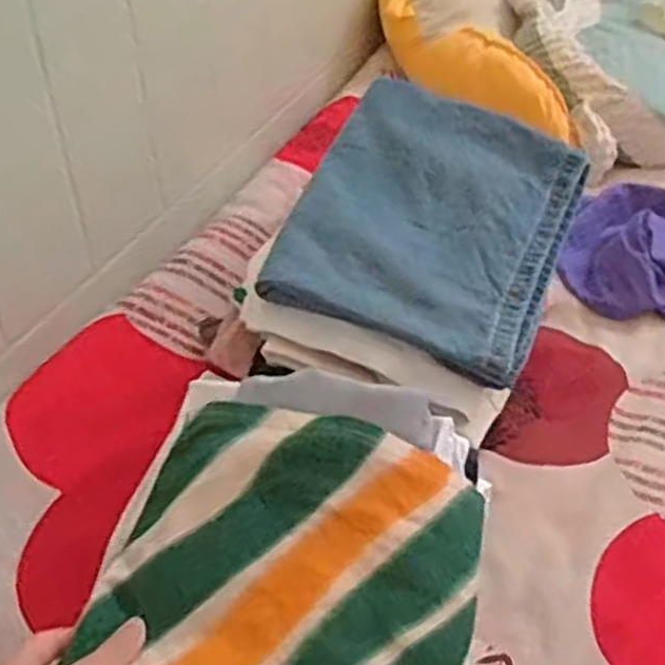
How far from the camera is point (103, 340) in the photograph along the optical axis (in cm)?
87.4

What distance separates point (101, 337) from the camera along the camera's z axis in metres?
0.876

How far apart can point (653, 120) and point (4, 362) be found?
0.973 m

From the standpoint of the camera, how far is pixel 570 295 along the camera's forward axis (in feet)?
3.363

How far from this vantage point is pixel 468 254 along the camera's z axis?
793mm

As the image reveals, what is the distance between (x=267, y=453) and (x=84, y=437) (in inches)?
10.50

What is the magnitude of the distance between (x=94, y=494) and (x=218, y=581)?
9.83 inches

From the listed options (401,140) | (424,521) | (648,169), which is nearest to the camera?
(424,521)

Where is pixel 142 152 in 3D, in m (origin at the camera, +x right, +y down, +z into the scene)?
(-0.206, -0.198, 0.930)

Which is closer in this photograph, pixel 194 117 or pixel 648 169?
pixel 194 117

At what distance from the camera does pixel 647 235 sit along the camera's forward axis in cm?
101.5

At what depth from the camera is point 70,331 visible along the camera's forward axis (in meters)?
0.886

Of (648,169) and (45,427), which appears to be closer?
(45,427)

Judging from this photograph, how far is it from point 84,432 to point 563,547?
18.08 inches

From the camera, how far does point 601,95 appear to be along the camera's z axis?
3.984 ft

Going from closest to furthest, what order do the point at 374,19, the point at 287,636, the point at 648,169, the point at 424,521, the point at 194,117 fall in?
the point at 287,636 → the point at 424,521 → the point at 194,117 → the point at 648,169 → the point at 374,19

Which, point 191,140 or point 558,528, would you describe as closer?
point 558,528

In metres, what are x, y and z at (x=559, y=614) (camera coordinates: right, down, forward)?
(0.197, 0.245, 0.698)

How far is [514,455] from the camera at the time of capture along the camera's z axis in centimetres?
82.3

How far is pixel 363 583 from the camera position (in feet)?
1.777

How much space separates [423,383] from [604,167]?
0.631m

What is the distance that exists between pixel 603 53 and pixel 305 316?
2.727 ft

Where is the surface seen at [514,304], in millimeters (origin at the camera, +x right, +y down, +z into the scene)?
(173, -26, 765)
